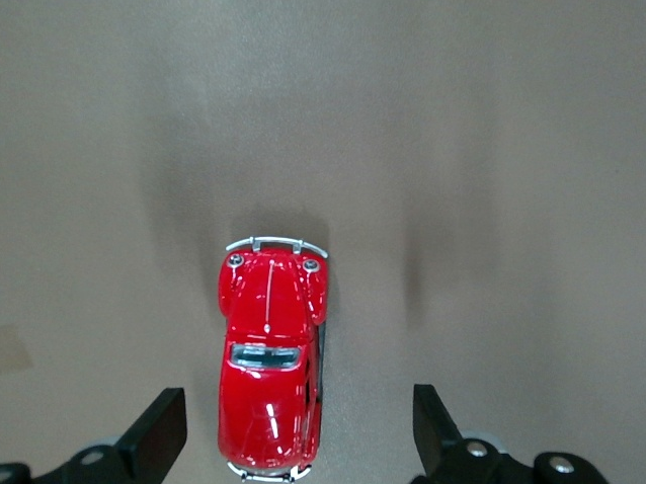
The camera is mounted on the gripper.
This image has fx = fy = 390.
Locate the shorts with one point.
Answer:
I can't spot any shorts.
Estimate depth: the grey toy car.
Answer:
I can't see the grey toy car here.
Point to the little car, then give the depth in cm.
Answer:
(267, 366), 14.7 cm
